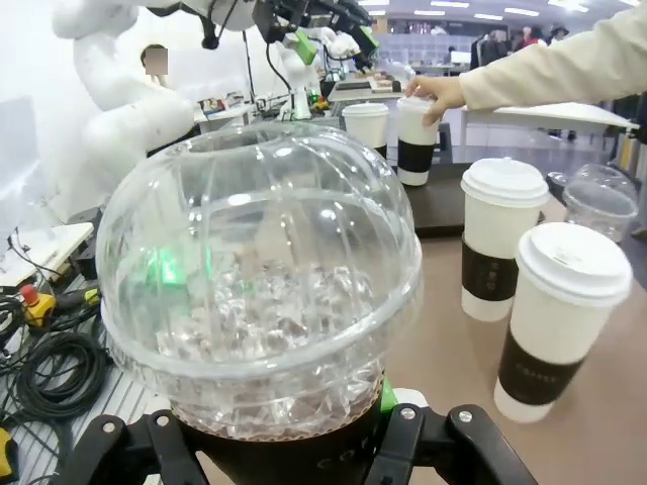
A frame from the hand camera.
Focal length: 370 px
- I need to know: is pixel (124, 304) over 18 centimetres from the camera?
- no
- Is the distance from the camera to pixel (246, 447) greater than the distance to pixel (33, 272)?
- no
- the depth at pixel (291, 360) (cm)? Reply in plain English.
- The depth at pixel (291, 360) is 7.3 centimetres.
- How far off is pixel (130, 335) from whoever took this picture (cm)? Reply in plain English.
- In camera coordinates, pixel (130, 335) has a depth of 7.5 centimetres.
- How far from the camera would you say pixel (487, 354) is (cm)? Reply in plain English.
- The distance between the lens and pixel (487, 354) is 34.8 centimetres.
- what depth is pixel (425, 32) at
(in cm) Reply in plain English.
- Pixel (425, 32) lies at roughly 508.0 centimetres from the camera.
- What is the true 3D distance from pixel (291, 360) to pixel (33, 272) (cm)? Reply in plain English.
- The distance from pixel (291, 360) to pixel (33, 272) is 100.2 centimetres.
